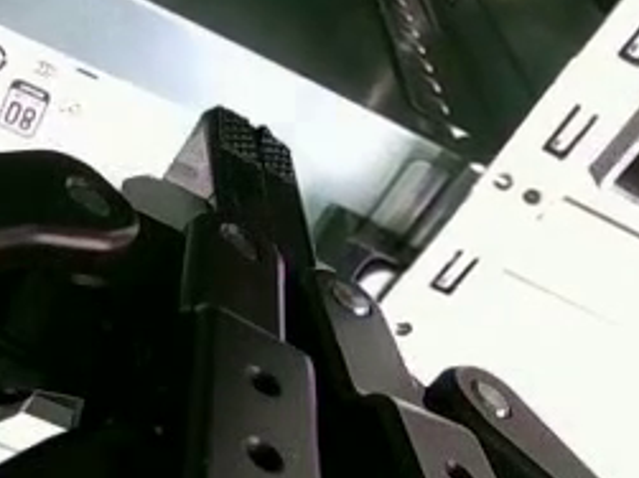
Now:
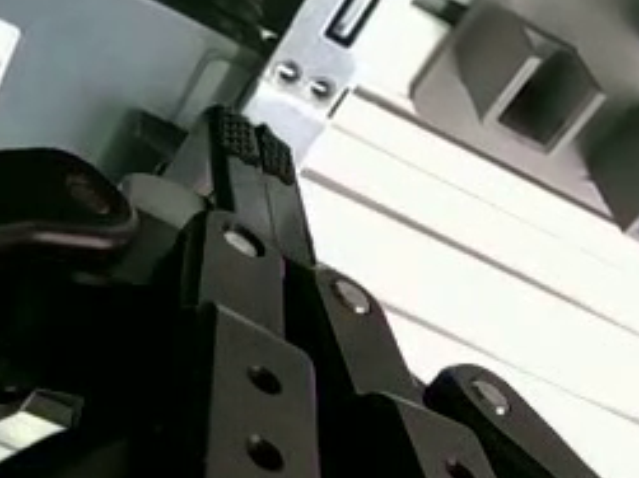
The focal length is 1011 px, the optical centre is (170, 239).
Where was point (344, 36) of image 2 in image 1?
[560, 150]
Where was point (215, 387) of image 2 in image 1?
on the gripper
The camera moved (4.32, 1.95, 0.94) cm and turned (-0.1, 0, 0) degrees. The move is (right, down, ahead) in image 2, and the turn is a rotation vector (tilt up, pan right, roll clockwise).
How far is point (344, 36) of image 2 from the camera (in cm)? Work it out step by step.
Match in image 1: (560, 150)
Lens distortion: small
Without the rotation = (560, 150) rotated by (0.1, 0, 0) degrees = (560, 148)
Disparity in x = 560 - 344 = 216 px
Pixels from centre = 560 - 170 = 390 px
Depth = (focal length * move right - pixels from centre * move ahead) / disparity = (1011 * 4.32 - 390 * 0.94) / 216 = (4367.52 - 366.6) / 216 = 4000.92 / 216 = 18.5 cm
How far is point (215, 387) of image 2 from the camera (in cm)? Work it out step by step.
Match in image 1: it moves with the camera, so can't triangulate
Depth by eye ≈ 9.0 cm
